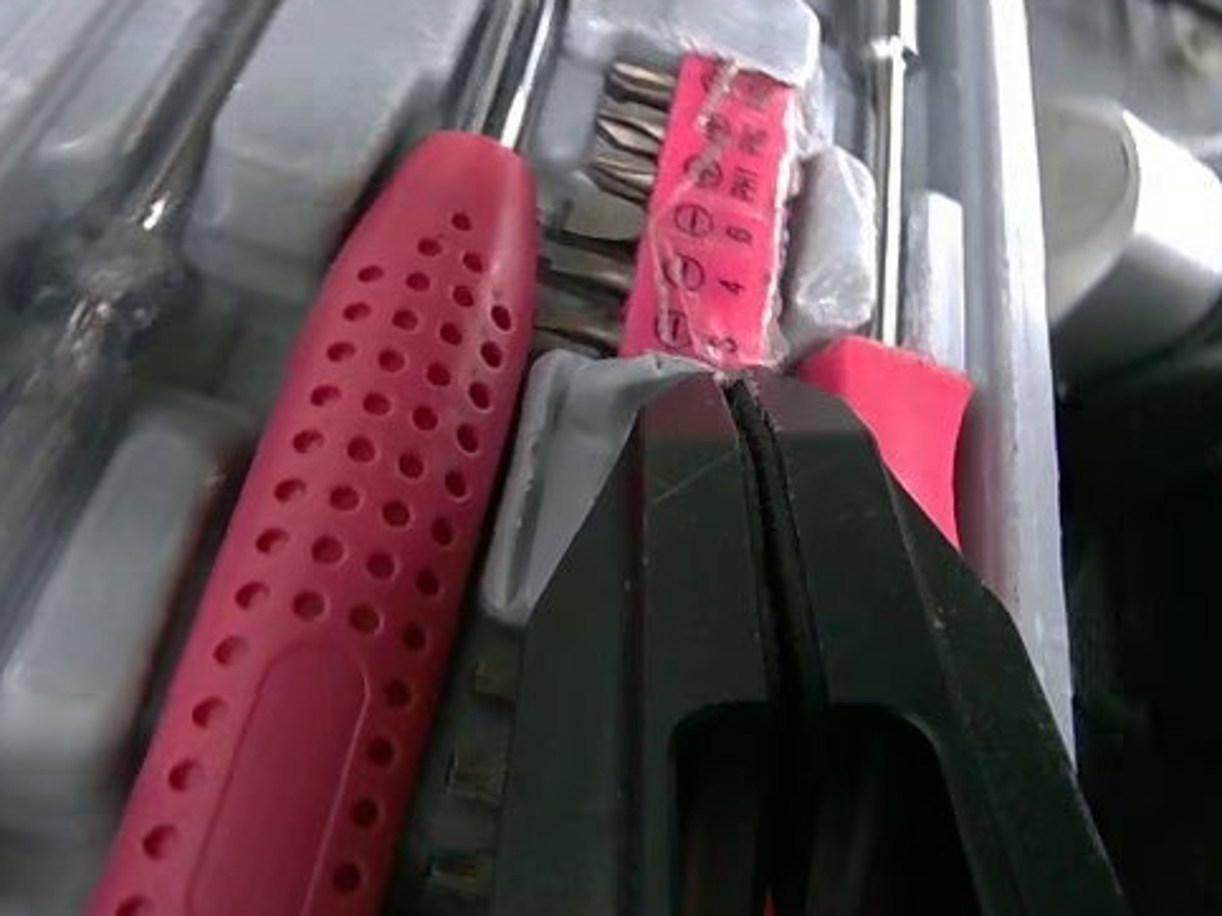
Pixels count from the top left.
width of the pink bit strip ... 17 mm.
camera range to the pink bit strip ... 120 mm.
